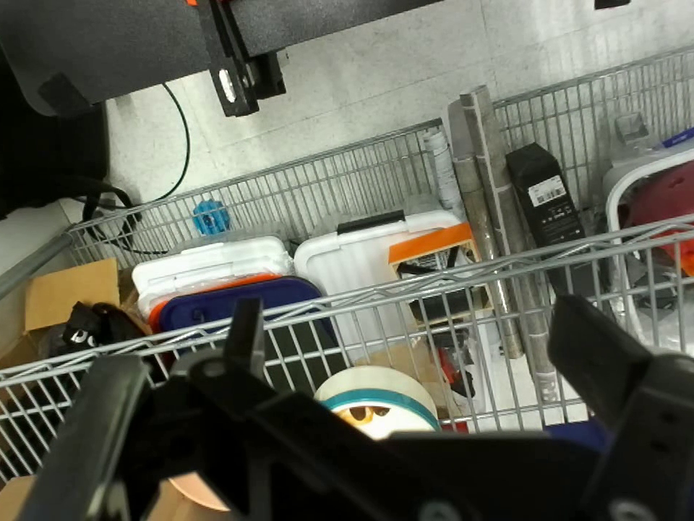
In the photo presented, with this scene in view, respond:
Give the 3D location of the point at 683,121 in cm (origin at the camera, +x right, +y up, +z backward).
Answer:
(61.0, 25.2, -100.5)

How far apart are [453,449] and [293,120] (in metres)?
1.100

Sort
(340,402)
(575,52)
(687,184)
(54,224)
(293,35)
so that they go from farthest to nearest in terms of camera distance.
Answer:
1. (54,224)
2. (575,52)
3. (687,184)
4. (340,402)
5. (293,35)

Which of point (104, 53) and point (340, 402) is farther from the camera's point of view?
point (340, 402)

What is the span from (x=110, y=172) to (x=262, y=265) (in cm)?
54.4

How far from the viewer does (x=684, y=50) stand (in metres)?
0.946

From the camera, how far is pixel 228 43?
31.9cm

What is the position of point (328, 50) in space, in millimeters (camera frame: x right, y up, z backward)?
(-38, 422, -1066)

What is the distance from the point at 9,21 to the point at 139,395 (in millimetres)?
381

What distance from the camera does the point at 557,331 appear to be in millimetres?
161

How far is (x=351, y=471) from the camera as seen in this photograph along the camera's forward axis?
0.239 feet

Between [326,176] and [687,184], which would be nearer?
[687,184]

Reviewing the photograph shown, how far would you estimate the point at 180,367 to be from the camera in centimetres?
11.3

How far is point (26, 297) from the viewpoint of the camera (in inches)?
39.33

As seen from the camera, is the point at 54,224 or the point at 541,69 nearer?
the point at 541,69

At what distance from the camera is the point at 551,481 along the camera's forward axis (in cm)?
8.4

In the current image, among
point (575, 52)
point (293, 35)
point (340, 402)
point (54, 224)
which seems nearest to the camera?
point (293, 35)

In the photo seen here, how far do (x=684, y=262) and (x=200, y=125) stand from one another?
94.0cm

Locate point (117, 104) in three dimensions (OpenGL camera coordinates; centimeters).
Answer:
(-50.6, 34.4, -114.1)

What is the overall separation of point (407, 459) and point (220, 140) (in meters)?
1.158

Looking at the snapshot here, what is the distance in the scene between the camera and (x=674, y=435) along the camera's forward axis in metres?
0.087

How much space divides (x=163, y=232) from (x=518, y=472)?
125.2 centimetres

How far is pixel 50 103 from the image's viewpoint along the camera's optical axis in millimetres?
379
